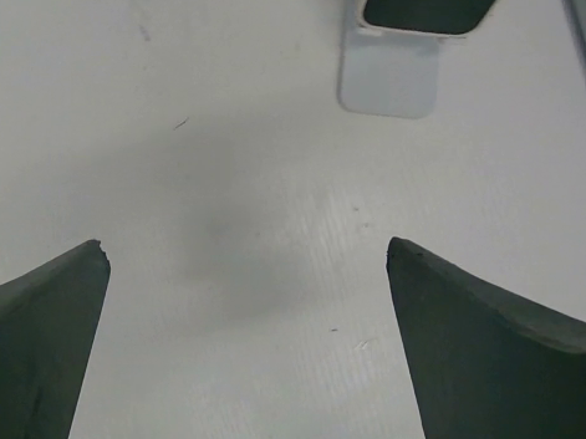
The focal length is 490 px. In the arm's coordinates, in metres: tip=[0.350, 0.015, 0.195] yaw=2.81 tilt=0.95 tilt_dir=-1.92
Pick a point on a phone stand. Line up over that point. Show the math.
Phone stand: at (390, 67)
Spot straight below the gripper: (244, 234)
Gap right in the picture: about 0.100 m
Gap up in the picture: about 0.113 m
Picture right, in the arm's axes = (cos(yaw), sin(yaw)) = (cos(2.81), sin(2.81)) = (-0.946, 0.326)
Picture up, in the arm's axes = (-sin(yaw), cos(yaw)) = (-0.326, -0.946)
Move = gap right * picture right + gap up * picture up = 0.100 * (-0.946, 0.326) + 0.113 * (-0.326, -0.946) = (-0.131, -0.074) m
Target = tip + move = (0.350, 0.015) + (-0.131, -0.074) = (0.219, -0.059) m
Distance to move = sqrt((-0.131)^2 + (-0.074)^2) = 0.150 m
Lined up before the move (within 0.02 m)? 0.150 >= 0.02, so no
